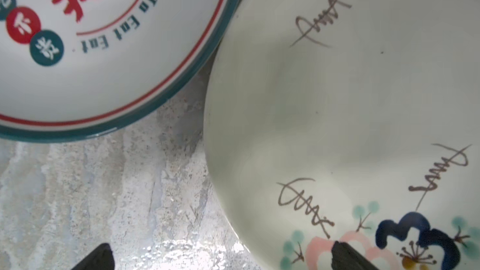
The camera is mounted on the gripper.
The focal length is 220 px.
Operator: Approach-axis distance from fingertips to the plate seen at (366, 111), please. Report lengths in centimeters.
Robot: 6.2 cm
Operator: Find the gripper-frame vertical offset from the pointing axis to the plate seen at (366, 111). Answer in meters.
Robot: Up by 0.036 m
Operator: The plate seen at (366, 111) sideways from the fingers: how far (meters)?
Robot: Right by 0.089 m
